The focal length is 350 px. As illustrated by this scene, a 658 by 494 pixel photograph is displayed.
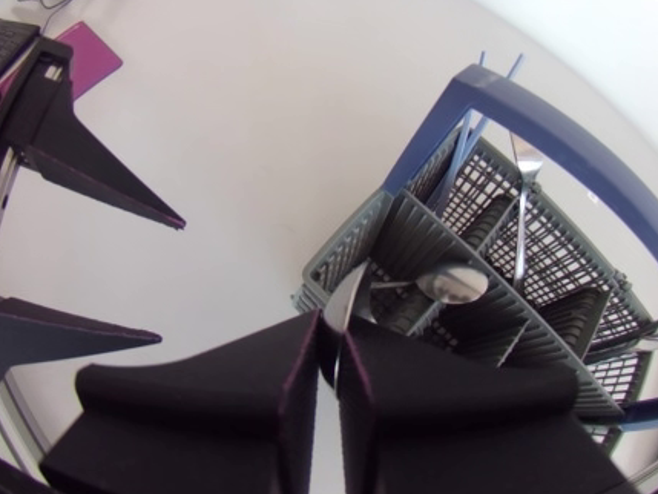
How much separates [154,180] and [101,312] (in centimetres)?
13.8

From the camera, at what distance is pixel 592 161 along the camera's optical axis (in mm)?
84

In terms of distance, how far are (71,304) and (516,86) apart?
1.189ft

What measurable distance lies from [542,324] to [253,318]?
208mm

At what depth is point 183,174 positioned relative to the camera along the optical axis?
1.035ft

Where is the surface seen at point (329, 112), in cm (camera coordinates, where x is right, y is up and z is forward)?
(0.0, 14.4, 35.6)

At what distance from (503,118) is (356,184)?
0.228 m

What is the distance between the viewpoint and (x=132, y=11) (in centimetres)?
43.1

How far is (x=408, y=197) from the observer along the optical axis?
0.608 ft

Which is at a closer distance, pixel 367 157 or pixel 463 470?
pixel 463 470

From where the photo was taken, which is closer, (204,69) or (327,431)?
(327,431)

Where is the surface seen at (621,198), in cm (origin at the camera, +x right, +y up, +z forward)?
(9.3, 1.4, 8.1)

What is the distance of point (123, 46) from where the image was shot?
39.0 cm

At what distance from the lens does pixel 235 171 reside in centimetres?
32.1

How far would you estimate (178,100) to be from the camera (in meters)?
0.351

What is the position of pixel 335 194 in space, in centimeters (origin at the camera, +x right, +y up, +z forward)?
(0.6, 4.9, 31.8)

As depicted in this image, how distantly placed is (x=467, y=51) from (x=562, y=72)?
0.650 ft

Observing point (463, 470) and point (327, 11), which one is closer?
point (463, 470)

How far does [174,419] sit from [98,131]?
414mm

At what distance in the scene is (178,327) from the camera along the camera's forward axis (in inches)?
10.37

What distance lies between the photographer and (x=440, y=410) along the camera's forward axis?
0.040 meters

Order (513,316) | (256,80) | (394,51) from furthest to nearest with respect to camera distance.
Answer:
1. (394,51)
2. (256,80)
3. (513,316)

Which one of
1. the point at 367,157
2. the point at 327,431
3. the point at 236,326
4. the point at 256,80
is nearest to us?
the point at 327,431
